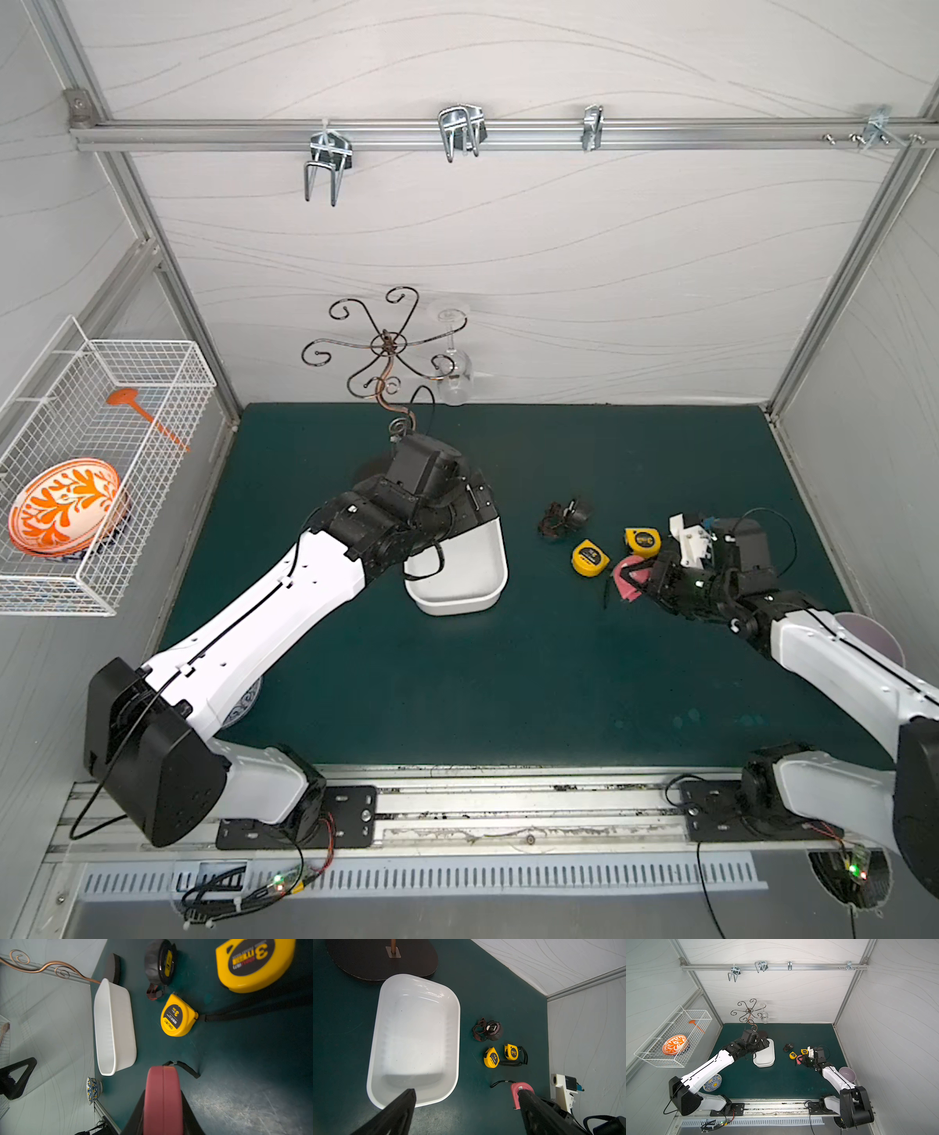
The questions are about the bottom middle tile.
What is the distance that the fingertips are from the box at (414, 977)? -> about 24.9 cm
